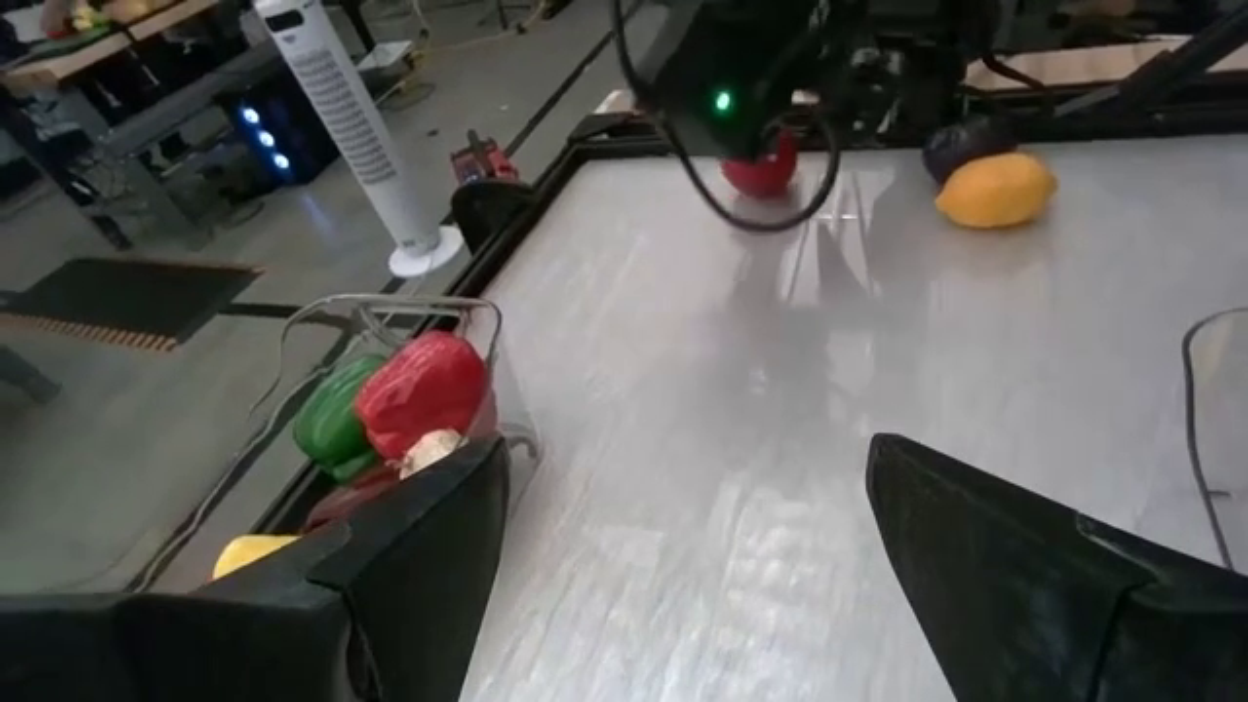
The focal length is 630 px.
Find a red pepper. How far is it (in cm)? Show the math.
Position in the image: (422, 396)
Opposite edges: (370, 437), (481, 358)
Apparent span = √((481 - 370)² + (437 - 358)²) = 136 px
Physical span ≈ 7.9 cm
Depth = focal length · physical span / apparent span = 630 · 7.9 / 136 = 36.6 cm
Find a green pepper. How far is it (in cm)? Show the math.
Position in the image: (332, 439)
Opposite edges: (326, 465), (344, 365)
Apparent span = √((344 - 326)² + (465 - 365)²) = 102 px
Physical span ≈ 6.5 cm
Depth = focal length · physical span / apparent span = 630 · 6.5 / 102 = 40.1 cm
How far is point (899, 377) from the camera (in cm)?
39.9
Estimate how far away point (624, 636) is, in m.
0.32
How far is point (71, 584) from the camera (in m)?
1.74
